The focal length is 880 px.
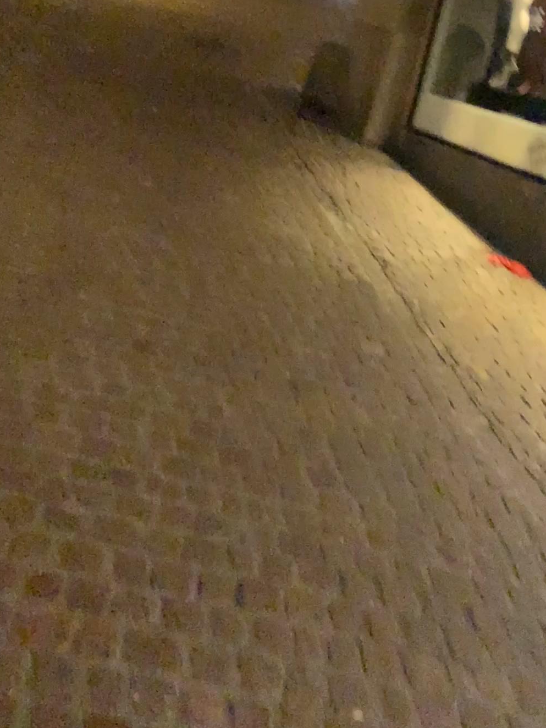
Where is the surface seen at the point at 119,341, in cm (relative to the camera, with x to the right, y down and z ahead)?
(-50, -8, 289)

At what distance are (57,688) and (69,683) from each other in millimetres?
24

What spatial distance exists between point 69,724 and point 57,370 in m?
1.24

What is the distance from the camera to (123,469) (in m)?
2.27

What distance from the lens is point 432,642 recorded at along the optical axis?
2044 millimetres

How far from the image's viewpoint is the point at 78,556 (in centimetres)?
194

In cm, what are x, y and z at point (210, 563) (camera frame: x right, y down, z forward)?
(-14, 46, 205)

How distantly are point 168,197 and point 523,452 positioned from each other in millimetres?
2225

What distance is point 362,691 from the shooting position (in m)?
1.84

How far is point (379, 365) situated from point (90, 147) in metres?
2.23

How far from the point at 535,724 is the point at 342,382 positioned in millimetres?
1426

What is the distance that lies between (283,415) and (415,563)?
2.28 feet

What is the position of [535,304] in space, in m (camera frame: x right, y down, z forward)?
(1.32, -0.30, 4.36)

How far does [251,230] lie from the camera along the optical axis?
4.26 meters

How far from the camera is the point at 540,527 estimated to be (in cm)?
261

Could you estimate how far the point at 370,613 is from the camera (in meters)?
2.07

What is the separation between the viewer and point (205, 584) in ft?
6.52

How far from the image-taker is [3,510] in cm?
200

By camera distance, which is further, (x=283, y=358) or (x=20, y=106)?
(x=20, y=106)
